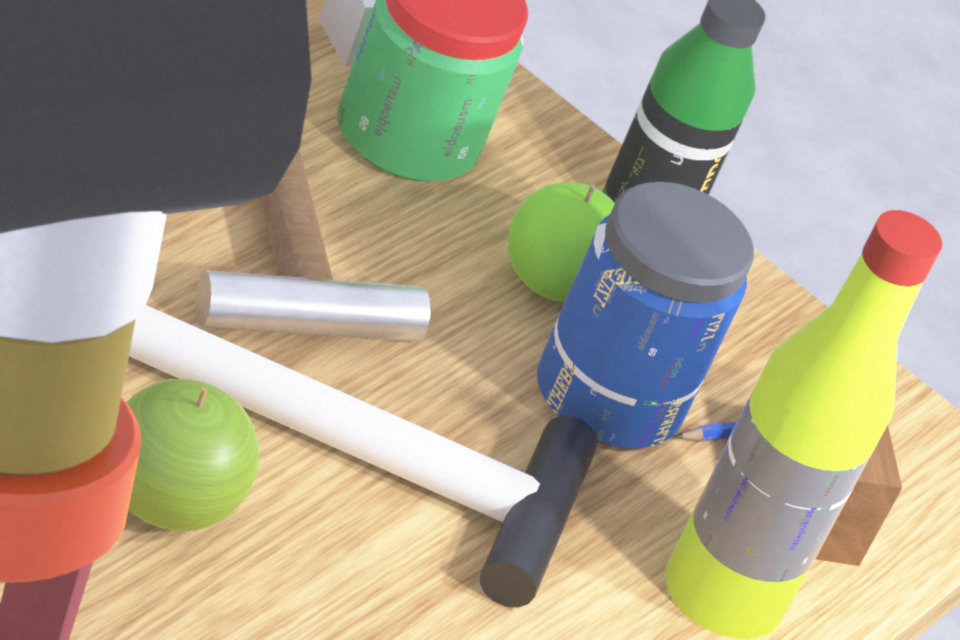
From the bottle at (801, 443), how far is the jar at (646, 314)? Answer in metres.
0.12m
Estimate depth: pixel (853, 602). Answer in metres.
1.61m
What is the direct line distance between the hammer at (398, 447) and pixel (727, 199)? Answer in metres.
1.37m
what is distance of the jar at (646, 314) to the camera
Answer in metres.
1.58m
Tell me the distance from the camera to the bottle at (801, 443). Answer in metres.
1.49m
